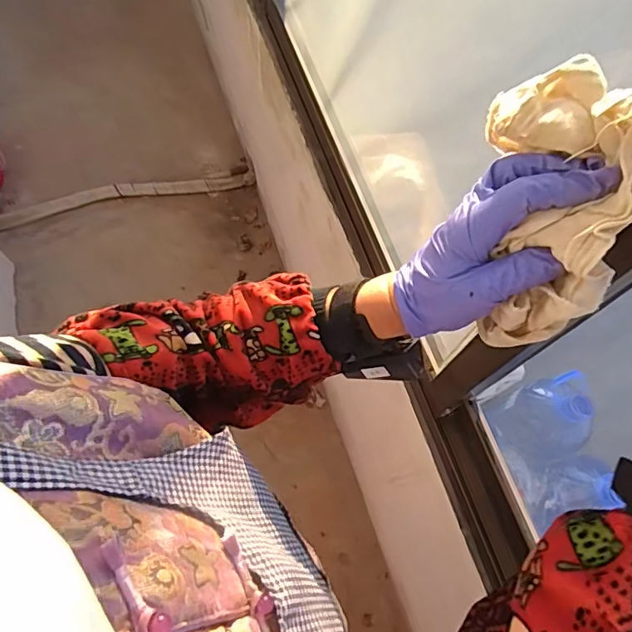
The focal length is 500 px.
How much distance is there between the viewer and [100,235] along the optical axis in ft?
5.64

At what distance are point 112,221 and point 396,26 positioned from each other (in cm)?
140.0

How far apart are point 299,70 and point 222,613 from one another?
3.184 ft

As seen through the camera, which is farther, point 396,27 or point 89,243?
point 89,243

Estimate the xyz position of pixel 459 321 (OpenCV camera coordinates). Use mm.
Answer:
(101, 4, 347)

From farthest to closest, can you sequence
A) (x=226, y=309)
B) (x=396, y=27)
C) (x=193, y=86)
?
(x=193, y=86), (x=396, y=27), (x=226, y=309)

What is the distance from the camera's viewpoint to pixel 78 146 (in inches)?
80.50

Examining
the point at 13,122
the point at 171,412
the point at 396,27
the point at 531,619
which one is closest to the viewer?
the point at 531,619

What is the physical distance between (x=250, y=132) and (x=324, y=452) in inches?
48.69

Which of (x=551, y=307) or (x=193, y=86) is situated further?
(x=193, y=86)

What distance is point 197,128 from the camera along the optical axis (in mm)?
2197

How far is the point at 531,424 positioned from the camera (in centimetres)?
143.1

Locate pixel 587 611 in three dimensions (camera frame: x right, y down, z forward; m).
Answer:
(0.147, 0.160, 0.262)

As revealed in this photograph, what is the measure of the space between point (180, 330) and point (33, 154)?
1951 mm

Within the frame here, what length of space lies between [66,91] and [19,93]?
15.7cm

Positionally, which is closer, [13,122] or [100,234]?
[100,234]

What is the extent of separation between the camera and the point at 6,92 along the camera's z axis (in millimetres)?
1823

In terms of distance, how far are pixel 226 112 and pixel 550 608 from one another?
2.26 meters

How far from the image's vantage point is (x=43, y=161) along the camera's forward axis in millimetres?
2016

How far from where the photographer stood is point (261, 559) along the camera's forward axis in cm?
29.9

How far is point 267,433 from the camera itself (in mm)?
1413

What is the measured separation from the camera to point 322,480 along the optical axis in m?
1.40

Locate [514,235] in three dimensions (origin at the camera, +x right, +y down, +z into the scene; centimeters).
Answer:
(12.6, -5.1, 31.3)
